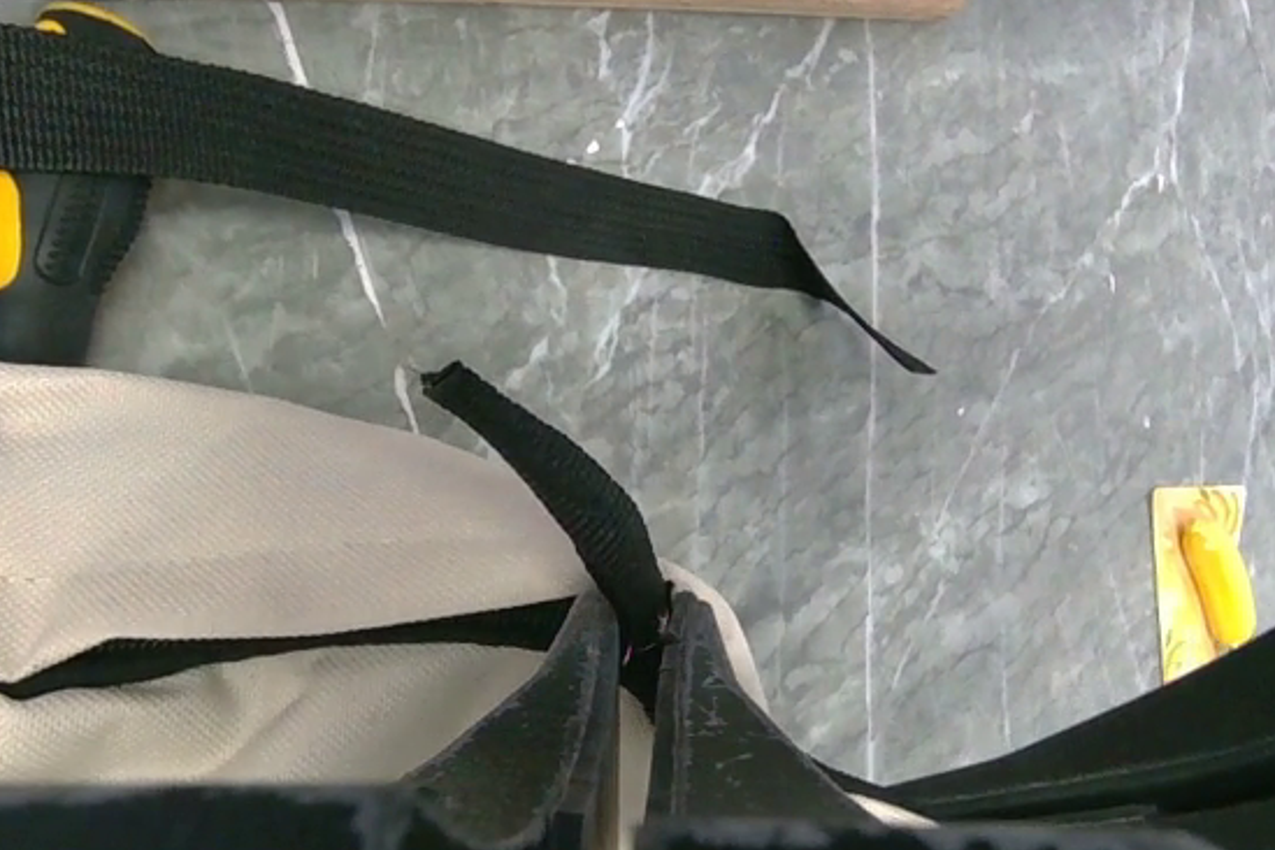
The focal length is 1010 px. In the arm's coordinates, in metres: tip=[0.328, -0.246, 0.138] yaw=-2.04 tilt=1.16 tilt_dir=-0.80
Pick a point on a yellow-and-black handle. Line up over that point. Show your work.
Yellow-and-black handle: pixel (52, 233)
Spot straight below the gripper: (492, 626)
Gap right in the image ≈ -0.077 m
Gap up in the image ≈ 0.073 m
Image right, in the arm's axes = (cos(yaw), sin(yaw)) = (cos(-2.04), sin(-2.04)) = (-0.452, -0.892)
Image up, in the arm's axes = (-sin(yaw), cos(yaw)) = (0.892, -0.452)
Move = gap right × image right + gap up × image up = -0.077 × (-0.452, -0.892) + 0.073 × (0.892, -0.452) = (0.100, 0.036) m
Goal = tip + move = (0.328, -0.246) + (0.100, 0.036) = (0.428, -0.210) m
Length of the move = √(0.100² + 0.036²) = 0.106 m
Lined up already (within 0.02 m)? 0.106 ≥ 0.02, so no
